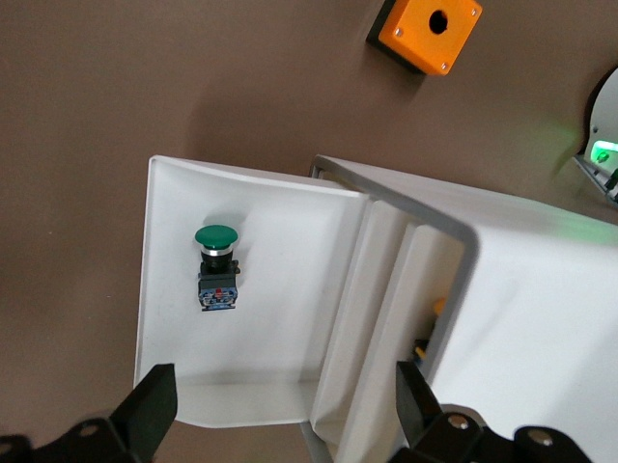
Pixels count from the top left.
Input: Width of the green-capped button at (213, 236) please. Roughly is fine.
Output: 0.04 meters
